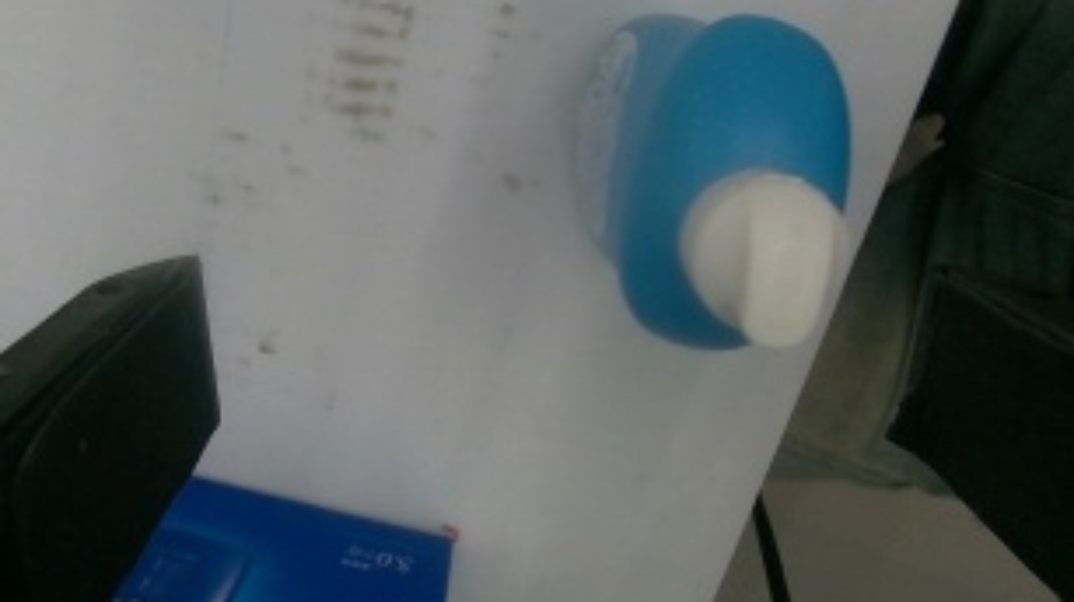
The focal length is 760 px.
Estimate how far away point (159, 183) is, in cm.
35.0
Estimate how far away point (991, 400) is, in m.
0.081
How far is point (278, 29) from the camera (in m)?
0.330
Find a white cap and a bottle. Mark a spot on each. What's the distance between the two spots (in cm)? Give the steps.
White cap: pixel (764, 225), depth ≈ 15.3 cm
Bottle: pixel (711, 117), depth ≈ 17.7 cm
Offset in the image plane ≈ 2.6 cm
Depth offset = 17.7 - 15.3 = 2.4 cm
Total distance = sqrt(offset in the image plane^2 + depth offset^2) = sqrt(2.6^2 + 2.4^2) = 3.5 cm
